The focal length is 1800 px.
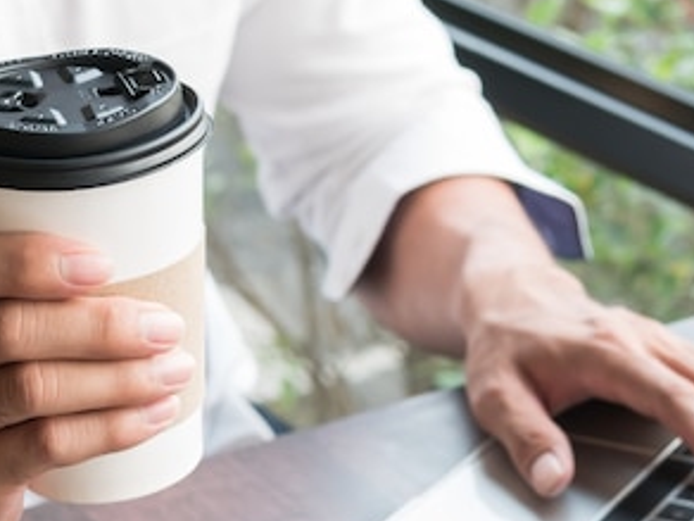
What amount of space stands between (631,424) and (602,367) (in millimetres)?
47

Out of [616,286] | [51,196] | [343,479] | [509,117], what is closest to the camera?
[51,196]

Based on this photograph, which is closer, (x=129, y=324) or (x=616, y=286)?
(x=129, y=324)

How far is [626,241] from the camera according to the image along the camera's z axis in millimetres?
2333

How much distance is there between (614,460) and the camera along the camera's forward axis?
118cm

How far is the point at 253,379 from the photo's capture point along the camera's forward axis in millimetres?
1627

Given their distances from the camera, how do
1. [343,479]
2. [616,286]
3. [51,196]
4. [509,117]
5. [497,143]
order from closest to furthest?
1. [51,196]
2. [343,479]
3. [497,143]
4. [509,117]
5. [616,286]

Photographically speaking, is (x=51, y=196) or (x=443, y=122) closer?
(x=51, y=196)

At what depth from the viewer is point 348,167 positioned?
1.58 metres

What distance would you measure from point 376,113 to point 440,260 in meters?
0.18

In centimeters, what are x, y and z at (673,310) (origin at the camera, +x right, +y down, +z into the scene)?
(43, 7, 236)

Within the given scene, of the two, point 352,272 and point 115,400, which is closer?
point 115,400

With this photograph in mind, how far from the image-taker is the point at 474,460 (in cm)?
118

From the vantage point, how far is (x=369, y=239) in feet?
5.03

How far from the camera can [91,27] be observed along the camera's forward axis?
4.70 feet

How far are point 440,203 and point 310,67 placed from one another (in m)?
0.19

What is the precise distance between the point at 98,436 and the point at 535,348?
0.47 m

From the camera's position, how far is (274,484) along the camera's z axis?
1.17 meters

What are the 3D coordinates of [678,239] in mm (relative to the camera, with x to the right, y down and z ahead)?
(419, -27, 2251)

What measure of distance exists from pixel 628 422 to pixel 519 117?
2.63 feet

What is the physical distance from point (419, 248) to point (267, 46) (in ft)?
0.83

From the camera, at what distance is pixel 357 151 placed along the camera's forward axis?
1.57 metres

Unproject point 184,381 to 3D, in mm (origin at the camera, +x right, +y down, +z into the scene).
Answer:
(-76, 57, 850)
